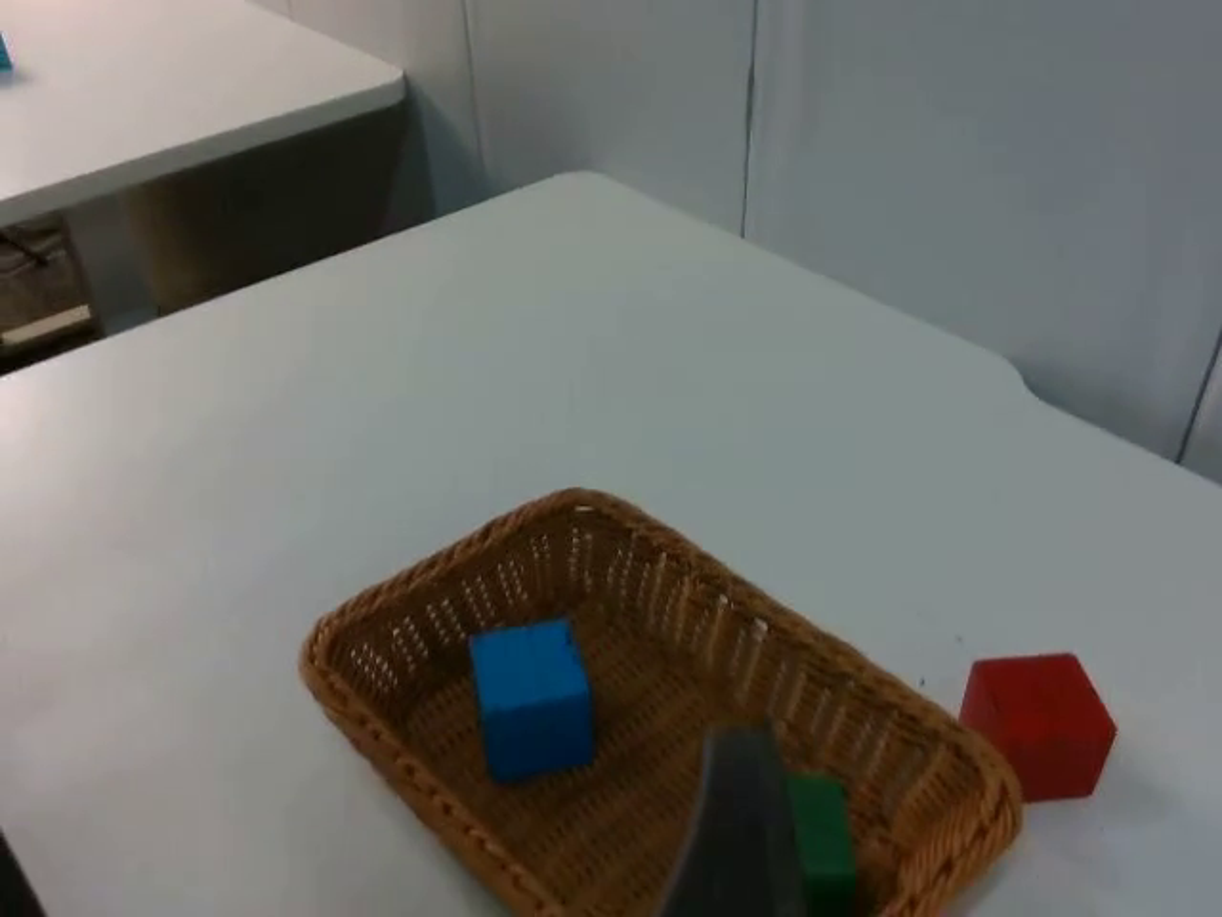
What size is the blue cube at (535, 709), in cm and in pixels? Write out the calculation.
Physical span ≈ 6.9 cm
Endpoints: (522, 627), (546, 773)
Span in pixels = √((546 − 522)² + (773 − 627)²) = 148 px
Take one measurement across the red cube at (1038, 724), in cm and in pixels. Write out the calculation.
Physical span ≈ 6.5 cm
Endpoints: (1033, 656), (1044, 798)
Span in pixels = √((1044 − 1033)² + (798 − 656)²) = 142 px
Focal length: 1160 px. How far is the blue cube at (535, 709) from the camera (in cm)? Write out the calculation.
Distance = focal length × physical span ÷ span in pixels = 1160 × 6.9 ÷ 148 = 54.1 cm
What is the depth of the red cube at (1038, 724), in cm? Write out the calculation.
Distance = focal length × physical span ÷ span in pixels = 1160 × 6.5 ÷ 142 = 53.1 cm
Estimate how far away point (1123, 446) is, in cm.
76.0
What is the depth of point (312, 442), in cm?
77.8
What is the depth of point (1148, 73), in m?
0.676
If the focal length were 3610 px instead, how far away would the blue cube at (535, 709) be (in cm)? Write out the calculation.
Distance = focal length × physical span ÷ span in pixels = 3610 × 6.9 ÷ 148 = 168.3 cm
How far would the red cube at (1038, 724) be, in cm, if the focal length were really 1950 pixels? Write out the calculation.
Distance = focal length × physical span ÷ span in pixels = 1950 × 6.5 ÷ 142 = 89.3 cm
